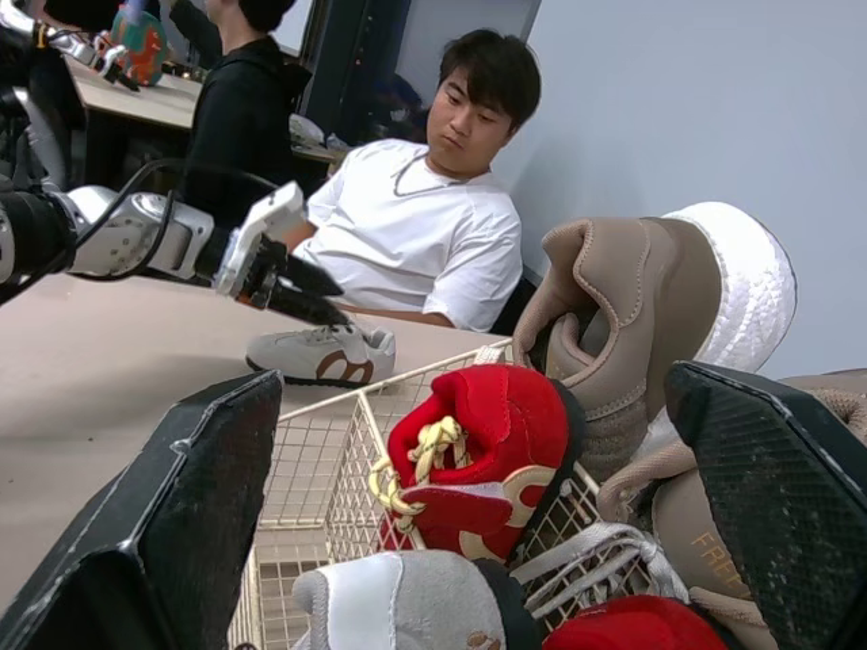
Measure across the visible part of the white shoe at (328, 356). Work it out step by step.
Actual span ≈ 15.1 cm
Edge pixels: (247, 356), (394, 356)
Span in the image = 394 - 247 = 147 px
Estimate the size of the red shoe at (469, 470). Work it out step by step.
Actual span ≈ 8.7 cm
Edge pixels: (424, 541), (533, 371)
Span in the image = sqrt((533 - 424)^2 + (541 - 371)^2) = 202 px
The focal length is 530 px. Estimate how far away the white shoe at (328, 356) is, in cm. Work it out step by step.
Distance from the camera = focal length * actual span / span in the image = 530 * 15.1 / 147 = 54.4 cm
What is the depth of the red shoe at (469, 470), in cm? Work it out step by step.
Distance from the camera = focal length * actual span / span in the image = 530 * 8.7 / 202 = 22.8 cm
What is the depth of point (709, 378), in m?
0.091
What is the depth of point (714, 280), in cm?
24.0
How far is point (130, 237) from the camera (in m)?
0.395
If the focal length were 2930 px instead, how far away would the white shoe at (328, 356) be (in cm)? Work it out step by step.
Distance from the camera = focal length * actual span / span in the image = 2930 * 15.1 / 147 = 301.0 cm
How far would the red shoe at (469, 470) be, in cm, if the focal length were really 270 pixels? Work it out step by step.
Distance from the camera = focal length * actual span / span in the image = 270 * 8.7 / 202 = 11.6 cm
